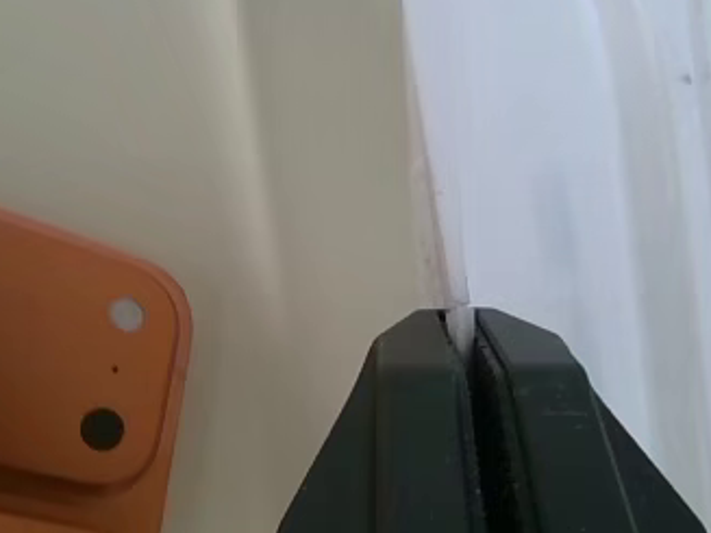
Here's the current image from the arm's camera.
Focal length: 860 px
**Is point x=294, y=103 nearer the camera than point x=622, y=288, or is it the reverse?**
Point x=622, y=288.

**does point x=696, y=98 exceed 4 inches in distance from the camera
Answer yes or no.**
Yes.

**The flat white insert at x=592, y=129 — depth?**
6.2 inches.

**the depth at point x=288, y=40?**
8.7 inches.

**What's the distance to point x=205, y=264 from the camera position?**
7.2 inches.

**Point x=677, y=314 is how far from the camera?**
6.1 inches.

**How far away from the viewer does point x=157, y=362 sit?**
5.9 inches.

